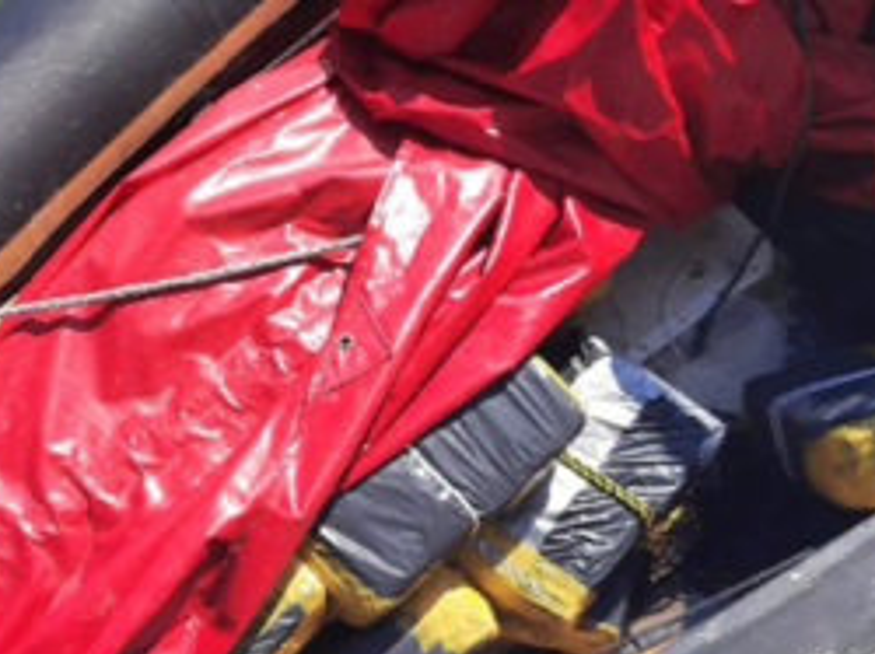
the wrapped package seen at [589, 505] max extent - 0.32 m
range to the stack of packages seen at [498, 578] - 2.09 m
